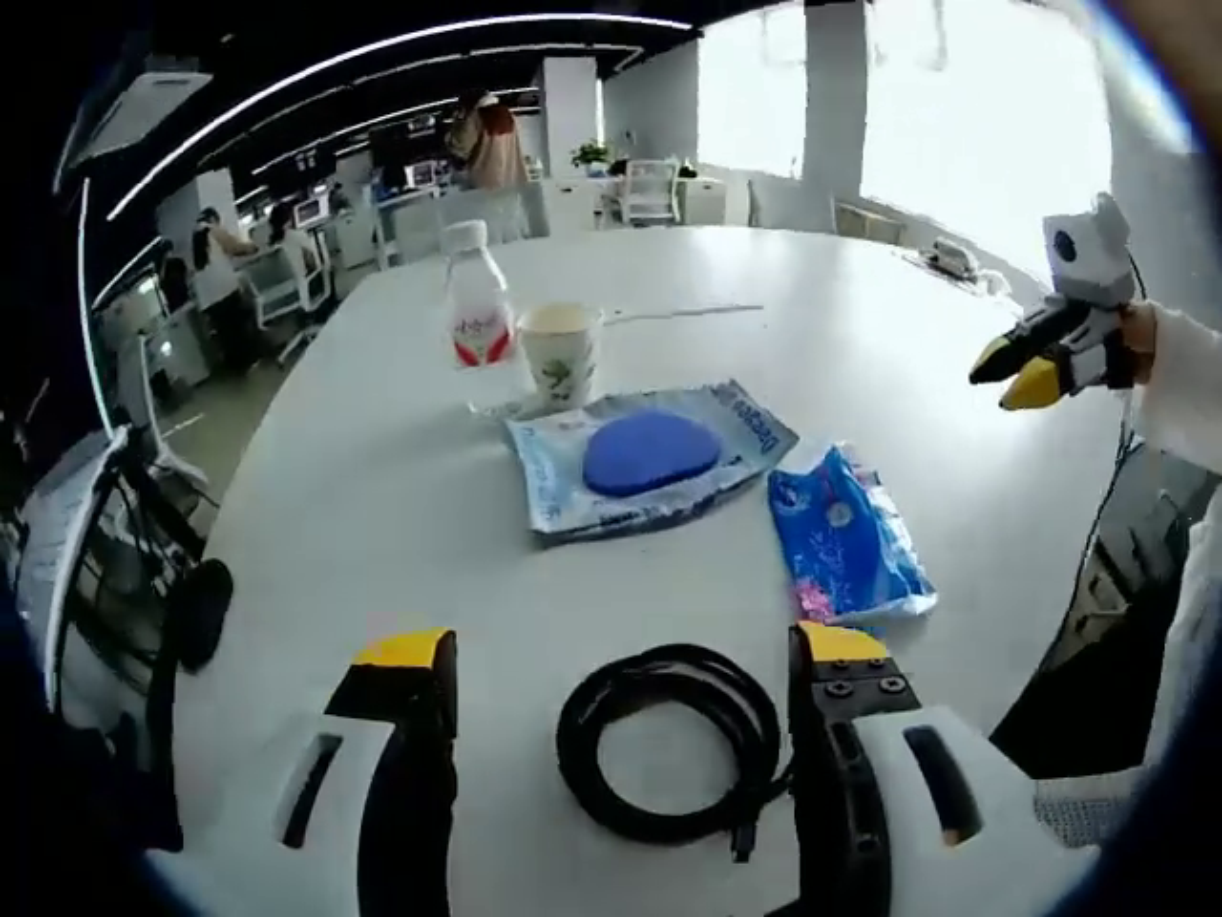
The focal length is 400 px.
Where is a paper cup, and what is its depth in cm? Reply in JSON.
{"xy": [554, 335], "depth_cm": 30.6}
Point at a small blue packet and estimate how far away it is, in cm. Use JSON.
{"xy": [846, 543], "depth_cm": 23.8}
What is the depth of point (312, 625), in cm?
19.5
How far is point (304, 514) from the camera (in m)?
0.264
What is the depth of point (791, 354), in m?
0.453
